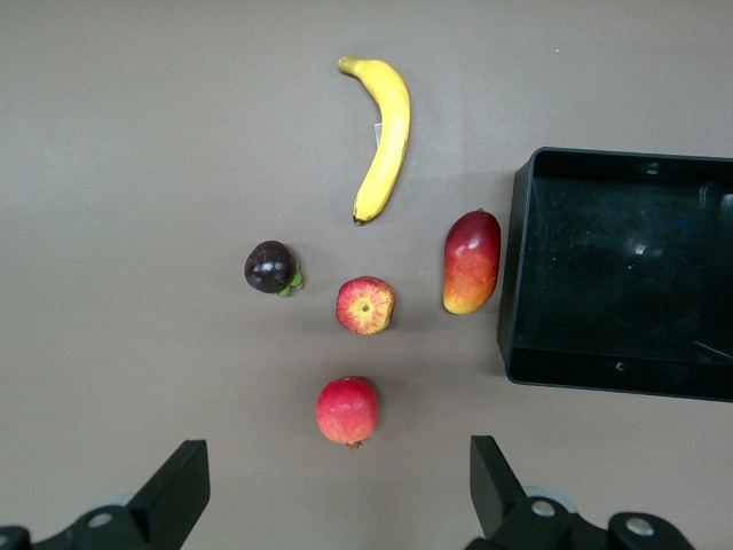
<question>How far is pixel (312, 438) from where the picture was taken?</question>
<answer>Roughly 59.5cm.</answer>
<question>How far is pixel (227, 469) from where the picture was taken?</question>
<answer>Roughly 61.2cm.</answer>
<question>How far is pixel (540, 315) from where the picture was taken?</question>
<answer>Roughly 54.7cm.</answer>
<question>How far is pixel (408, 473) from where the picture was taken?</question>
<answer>Roughly 59.3cm.</answer>
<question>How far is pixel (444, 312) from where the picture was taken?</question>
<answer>Roughly 55.6cm.</answer>
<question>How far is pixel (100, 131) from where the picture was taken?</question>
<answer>Roughly 55.2cm.</answer>
